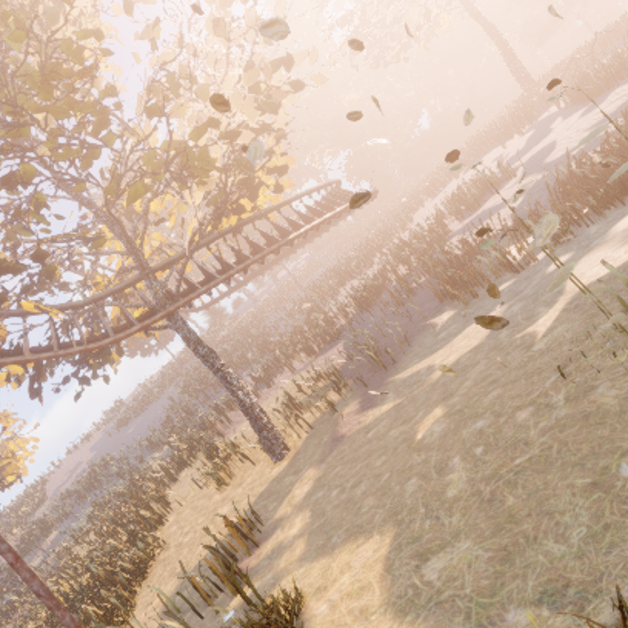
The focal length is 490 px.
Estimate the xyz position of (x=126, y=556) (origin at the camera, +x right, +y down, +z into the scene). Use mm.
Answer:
(-7256, 9406, 17571)

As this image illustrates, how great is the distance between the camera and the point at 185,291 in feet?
61.1

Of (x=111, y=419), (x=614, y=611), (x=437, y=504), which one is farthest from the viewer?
(x=111, y=419)

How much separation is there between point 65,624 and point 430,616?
480cm

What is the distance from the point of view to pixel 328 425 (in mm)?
16158

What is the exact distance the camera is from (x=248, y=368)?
121 ft

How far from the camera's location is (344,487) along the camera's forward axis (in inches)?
413

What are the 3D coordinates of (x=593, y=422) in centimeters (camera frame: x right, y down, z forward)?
(318, 128, 579)

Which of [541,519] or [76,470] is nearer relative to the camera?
[541,519]

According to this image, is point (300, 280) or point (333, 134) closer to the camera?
point (300, 280)

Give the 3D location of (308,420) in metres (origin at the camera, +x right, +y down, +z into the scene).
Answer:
(-0.24, 4.03, 17.91)

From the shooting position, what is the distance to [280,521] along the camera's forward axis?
12.0 meters

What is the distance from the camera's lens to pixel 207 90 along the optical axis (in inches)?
603

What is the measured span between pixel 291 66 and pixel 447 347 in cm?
929

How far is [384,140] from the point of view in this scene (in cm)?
756

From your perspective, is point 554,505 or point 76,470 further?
point 76,470

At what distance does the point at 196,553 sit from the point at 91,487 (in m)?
28.8

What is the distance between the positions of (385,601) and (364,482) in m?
4.19

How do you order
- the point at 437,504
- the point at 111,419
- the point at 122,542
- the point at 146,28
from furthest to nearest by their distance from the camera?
1. the point at 111,419
2. the point at 122,542
3. the point at 146,28
4. the point at 437,504

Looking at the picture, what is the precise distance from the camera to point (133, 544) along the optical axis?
1877cm

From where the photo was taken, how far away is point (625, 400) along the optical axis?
570 cm

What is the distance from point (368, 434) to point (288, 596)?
623 centimetres

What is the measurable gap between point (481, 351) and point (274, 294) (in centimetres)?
5213
